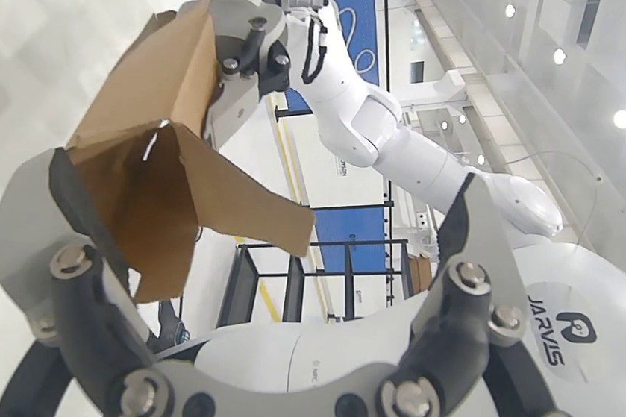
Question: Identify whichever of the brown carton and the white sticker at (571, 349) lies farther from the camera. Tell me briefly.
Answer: The white sticker is the more distant one.

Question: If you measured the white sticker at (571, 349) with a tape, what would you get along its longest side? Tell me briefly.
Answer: Around 95 mm long.

